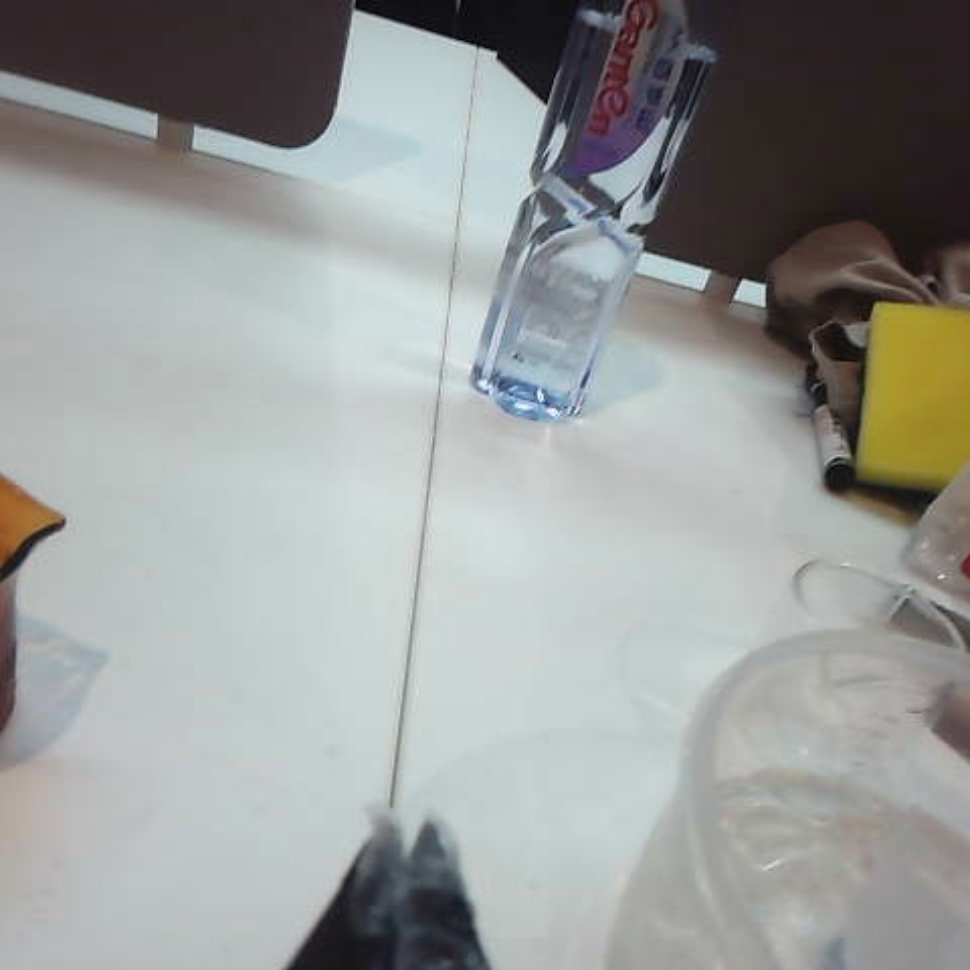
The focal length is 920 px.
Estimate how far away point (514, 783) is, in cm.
27.5
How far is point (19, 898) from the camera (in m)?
0.210
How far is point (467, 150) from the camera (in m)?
0.821
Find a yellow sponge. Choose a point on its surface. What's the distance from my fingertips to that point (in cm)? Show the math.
Where the fingertips would meet: at (410, 839), depth ≈ 9.6 cm
Yellow sponge: at (936, 378), depth ≈ 48.4 cm
Ahead = object depth − fingertip depth = 48.4 − 9.6 = 38.8 cm
Right of the fingertips ≈ 23.9 cm
Down from the fingertips ≈ -9.1 cm
Distance = √(ahead² + right² + down²) = √(38.8² + 23.9² + (-9.1)²) = 46.5 cm
